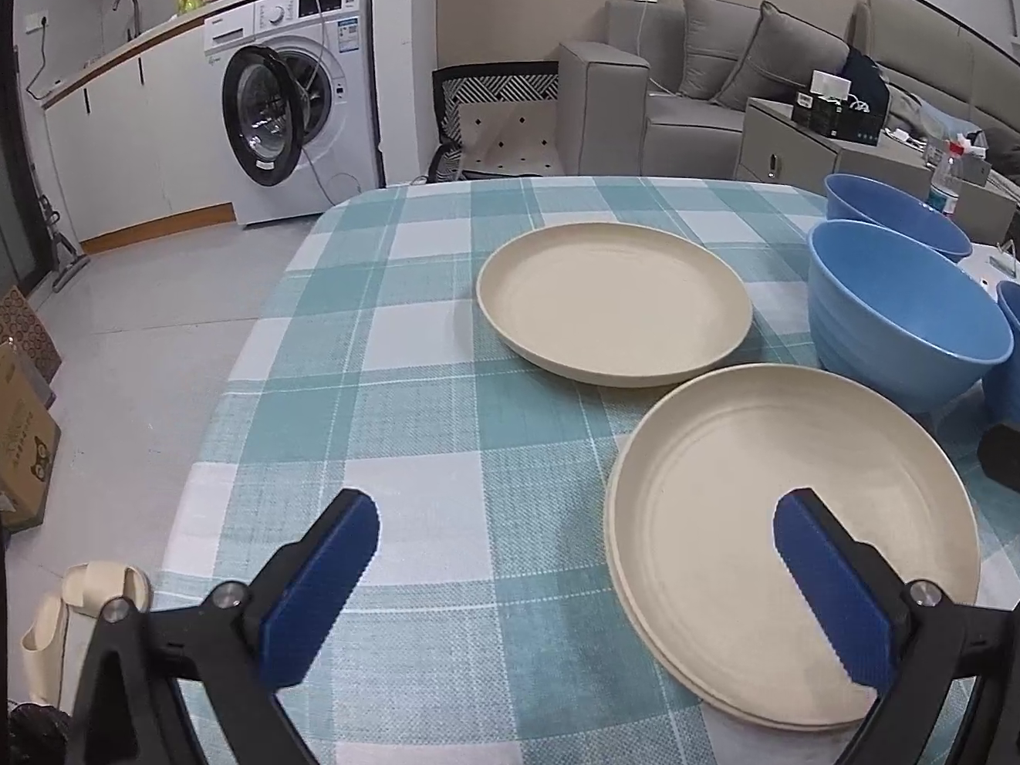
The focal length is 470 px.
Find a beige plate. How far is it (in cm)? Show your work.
Pixel: (603, 303)
Edges: (476, 293), (751, 315)
Apparent size = √((751 - 476)² + (315 - 293)²) = 276 px
Real size ≈ 19.4 cm
Distance = focal length · real size / apparent size = 470 · 19.4 / 276 = 33.0 cm
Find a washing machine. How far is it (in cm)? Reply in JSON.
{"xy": [312, 48], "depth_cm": 108.2}
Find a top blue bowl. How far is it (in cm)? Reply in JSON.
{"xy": [865, 191], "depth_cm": 42.8}
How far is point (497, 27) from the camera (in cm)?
160.6
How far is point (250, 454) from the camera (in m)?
0.228
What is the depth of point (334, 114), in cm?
125.3
